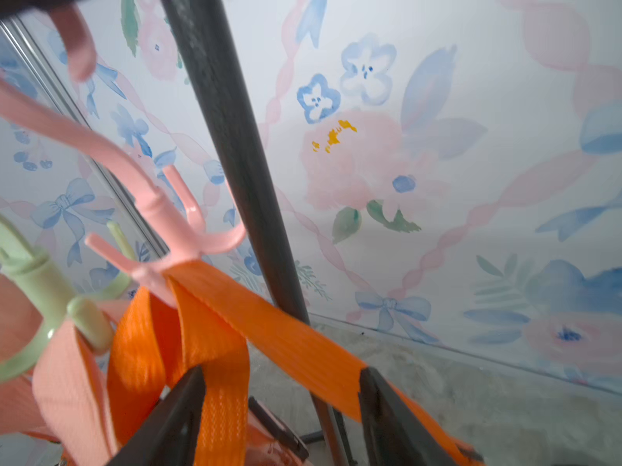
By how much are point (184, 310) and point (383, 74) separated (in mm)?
341

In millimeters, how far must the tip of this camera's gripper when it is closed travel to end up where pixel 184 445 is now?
36

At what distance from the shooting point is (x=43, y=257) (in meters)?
0.11

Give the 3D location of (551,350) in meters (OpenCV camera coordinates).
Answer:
(0.387, 0.178, 0.465)

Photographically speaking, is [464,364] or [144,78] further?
[464,364]

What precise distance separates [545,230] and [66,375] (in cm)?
48.1

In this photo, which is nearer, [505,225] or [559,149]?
[559,149]

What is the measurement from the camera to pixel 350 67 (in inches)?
13.28

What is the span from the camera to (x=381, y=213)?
17.45 inches

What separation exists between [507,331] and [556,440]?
0.456 feet

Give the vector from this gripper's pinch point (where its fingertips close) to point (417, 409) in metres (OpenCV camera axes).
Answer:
(0.052, 0.017, 0.017)

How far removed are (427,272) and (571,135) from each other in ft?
0.81

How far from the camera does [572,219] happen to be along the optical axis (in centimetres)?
34.5

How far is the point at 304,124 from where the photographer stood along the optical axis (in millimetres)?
403

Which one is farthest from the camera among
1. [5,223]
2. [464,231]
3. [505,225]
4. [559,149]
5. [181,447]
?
[464,231]

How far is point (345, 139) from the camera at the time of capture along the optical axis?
1.289 feet

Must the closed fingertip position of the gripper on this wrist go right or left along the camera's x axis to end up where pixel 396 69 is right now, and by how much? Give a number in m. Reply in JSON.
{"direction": "right", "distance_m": 0.108}

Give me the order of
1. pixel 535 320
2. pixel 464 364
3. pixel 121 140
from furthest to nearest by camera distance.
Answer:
1. pixel 121 140
2. pixel 464 364
3. pixel 535 320

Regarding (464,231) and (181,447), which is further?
(464,231)

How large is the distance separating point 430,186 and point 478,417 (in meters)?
0.36

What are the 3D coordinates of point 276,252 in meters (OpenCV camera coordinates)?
(-0.015, 0.008, 0.109)

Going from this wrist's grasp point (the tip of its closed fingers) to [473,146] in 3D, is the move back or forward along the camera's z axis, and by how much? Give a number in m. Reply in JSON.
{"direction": "forward", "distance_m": 0.244}

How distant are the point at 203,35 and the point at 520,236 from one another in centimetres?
44.0

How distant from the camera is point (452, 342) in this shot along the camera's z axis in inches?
21.44

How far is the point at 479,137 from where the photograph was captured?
331mm

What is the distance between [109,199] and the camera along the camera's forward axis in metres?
0.67

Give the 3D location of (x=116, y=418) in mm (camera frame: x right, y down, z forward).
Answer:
(-80, 72, 100)
